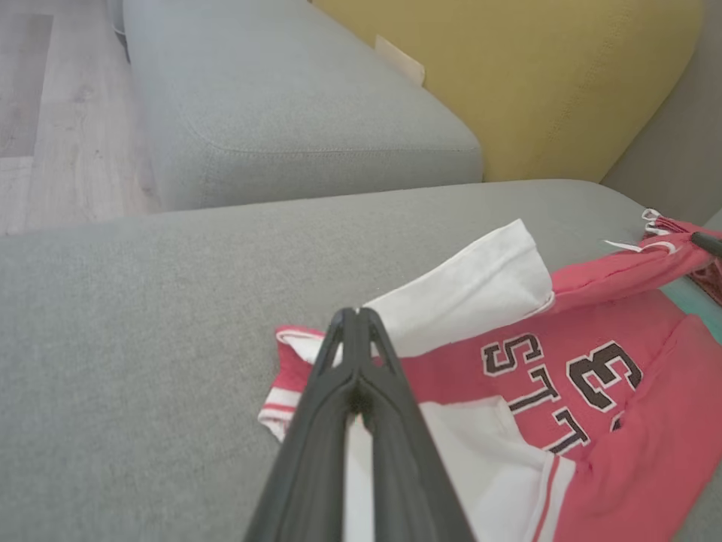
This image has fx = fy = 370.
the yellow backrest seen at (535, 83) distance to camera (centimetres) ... 67
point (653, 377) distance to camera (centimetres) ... 28
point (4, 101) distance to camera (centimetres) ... 101
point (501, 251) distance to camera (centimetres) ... 18
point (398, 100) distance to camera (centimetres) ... 69
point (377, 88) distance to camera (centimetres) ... 70
